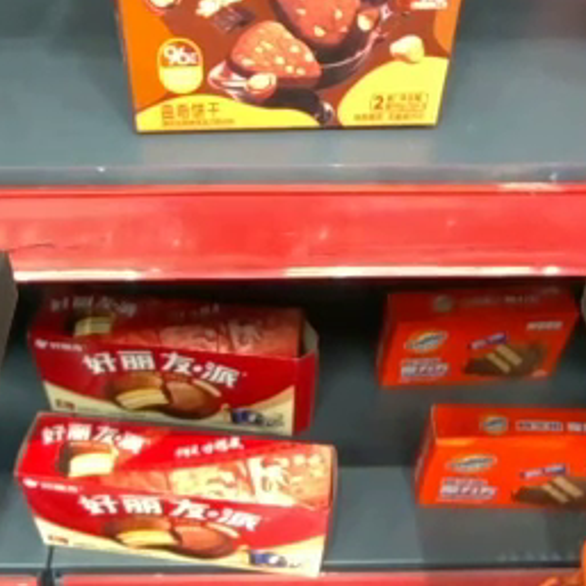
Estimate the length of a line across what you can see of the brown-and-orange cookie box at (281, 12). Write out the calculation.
True span ≈ 12.8 cm
Edges: (119, 12), (457, 12)
Span in the image = 457 - 119 = 338 px
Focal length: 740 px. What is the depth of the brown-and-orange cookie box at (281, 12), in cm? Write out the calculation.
Depth = focal length × true span / span in the image = 740 × 12.8 / 338 = 28.0 cm
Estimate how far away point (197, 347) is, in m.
0.600
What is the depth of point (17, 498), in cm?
62.3
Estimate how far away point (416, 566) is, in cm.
59.1
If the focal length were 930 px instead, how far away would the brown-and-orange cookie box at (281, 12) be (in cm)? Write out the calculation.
Depth = focal length × true span / span in the image = 930 × 12.8 / 338 = 35.2 cm
